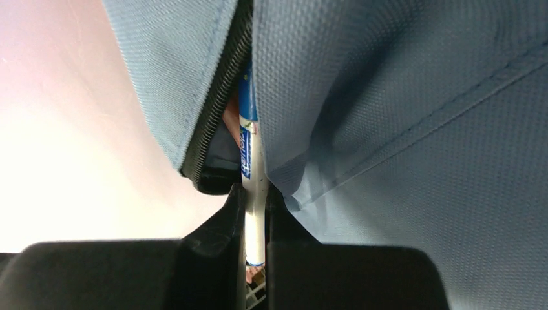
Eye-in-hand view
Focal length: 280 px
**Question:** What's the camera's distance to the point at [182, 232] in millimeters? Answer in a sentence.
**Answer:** The point at [182, 232] sits about 874 mm away.

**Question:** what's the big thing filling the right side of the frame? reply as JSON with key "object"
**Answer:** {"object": "blue-grey fabric bag"}

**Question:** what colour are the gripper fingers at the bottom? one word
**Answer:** black

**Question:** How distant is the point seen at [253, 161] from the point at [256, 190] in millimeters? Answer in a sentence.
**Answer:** I'd say 14 mm.

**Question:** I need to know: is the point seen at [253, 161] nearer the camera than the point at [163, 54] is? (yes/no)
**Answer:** no

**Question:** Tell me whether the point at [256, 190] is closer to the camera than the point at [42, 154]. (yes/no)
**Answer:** yes

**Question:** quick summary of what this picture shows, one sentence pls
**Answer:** A black two-fingered gripper is around a slim white and blue object at the zipped opening of a blue-grey fabric bag, with a pale pinkish surface on the left.

